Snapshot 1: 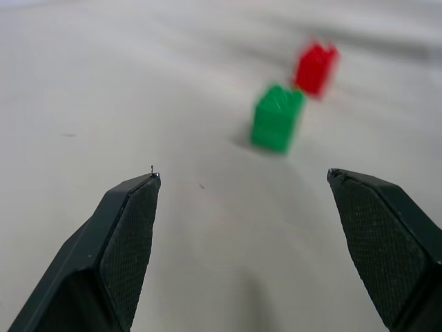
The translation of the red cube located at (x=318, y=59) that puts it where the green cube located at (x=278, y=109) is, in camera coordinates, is 5cm to the left, 6cm down and 6cm back.
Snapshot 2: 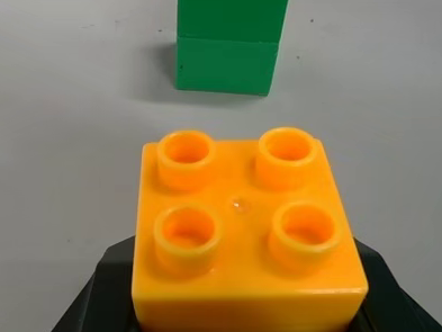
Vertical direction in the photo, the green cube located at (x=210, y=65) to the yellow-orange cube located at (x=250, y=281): down.
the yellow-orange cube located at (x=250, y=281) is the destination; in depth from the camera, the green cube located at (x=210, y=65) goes closer
